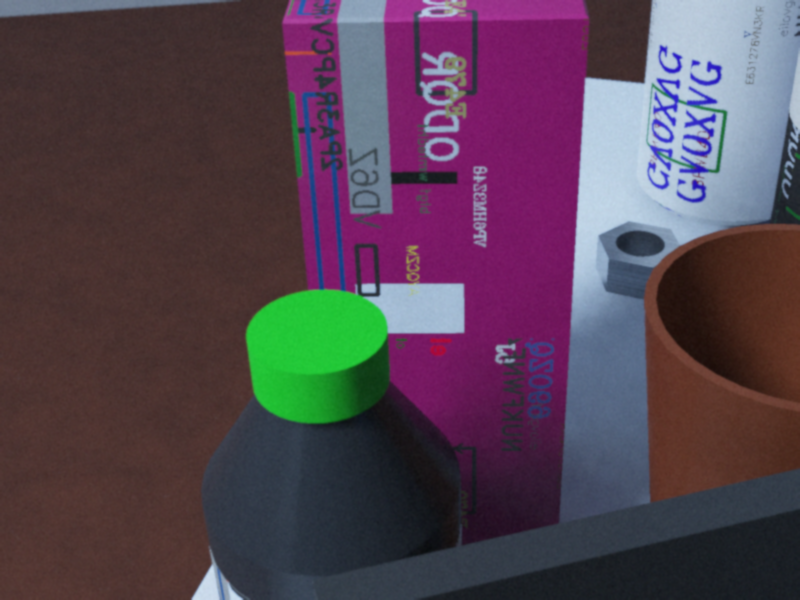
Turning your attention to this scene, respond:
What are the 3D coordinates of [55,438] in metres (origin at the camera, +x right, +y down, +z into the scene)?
(-0.455, 0.183, 1.557)

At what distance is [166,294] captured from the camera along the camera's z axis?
1823 mm

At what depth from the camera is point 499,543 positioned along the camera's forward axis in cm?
22.5

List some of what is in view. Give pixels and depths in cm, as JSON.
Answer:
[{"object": "box", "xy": [453, 216], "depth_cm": 29.3}, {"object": "bottle", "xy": [324, 457], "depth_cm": 24.8}]

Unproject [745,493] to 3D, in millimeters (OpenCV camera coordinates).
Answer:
(68, 38, 233)

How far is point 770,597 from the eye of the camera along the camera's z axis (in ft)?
0.799

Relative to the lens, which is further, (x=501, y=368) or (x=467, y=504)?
(x=467, y=504)

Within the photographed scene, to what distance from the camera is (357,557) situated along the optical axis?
250mm

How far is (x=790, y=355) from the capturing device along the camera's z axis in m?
0.341

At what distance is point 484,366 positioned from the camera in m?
0.319

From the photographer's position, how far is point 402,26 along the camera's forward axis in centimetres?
26.4

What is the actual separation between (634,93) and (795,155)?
291 mm

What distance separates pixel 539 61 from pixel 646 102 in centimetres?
28.5

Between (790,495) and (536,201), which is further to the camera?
(536,201)

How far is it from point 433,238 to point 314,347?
6.3 centimetres

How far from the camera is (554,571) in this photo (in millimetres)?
220

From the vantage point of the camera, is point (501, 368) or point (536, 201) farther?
point (501, 368)

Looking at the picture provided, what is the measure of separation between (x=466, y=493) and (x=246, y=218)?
1.689 metres
